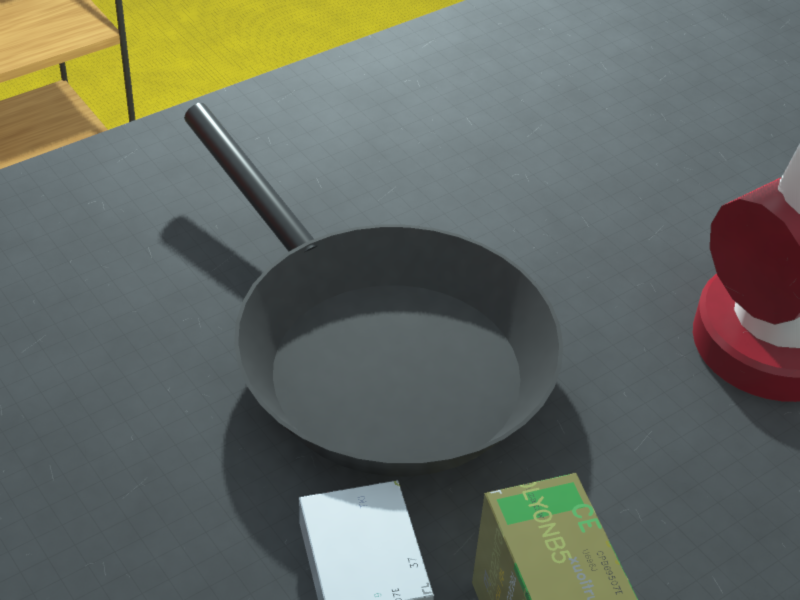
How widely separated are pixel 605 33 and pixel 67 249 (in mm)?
582

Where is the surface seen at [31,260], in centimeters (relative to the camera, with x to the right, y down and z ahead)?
(-29.6, -3.2, 112.3)

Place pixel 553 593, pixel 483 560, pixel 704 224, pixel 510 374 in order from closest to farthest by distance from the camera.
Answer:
pixel 553 593, pixel 483 560, pixel 510 374, pixel 704 224

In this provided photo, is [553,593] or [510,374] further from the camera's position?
[510,374]

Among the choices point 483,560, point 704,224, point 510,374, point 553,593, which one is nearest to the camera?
point 553,593

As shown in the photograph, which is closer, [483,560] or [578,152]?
[483,560]

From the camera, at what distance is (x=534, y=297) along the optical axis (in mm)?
1061

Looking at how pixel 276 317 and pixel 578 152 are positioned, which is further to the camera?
pixel 578 152

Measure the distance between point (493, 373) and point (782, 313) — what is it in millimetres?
215

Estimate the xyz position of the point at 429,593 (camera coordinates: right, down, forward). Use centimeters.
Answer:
(1.9, 18.5, 88.2)

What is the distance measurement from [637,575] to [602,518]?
5.0 centimetres

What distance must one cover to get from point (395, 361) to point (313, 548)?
0.20m

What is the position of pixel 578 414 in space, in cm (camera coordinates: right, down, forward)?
(13.2, 8.5, 103.2)

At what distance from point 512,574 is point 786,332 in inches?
12.96

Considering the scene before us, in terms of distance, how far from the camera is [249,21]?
2.97 m

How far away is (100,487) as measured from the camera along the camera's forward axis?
3.169 feet

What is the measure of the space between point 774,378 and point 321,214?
1.295 feet

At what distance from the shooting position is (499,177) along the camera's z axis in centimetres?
122.2

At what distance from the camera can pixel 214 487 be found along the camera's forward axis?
3.183 ft

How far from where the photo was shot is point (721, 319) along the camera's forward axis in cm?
105.9

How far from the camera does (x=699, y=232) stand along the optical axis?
3.877 ft

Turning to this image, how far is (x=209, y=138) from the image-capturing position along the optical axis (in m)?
1.14

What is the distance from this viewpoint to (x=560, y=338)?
1024 mm
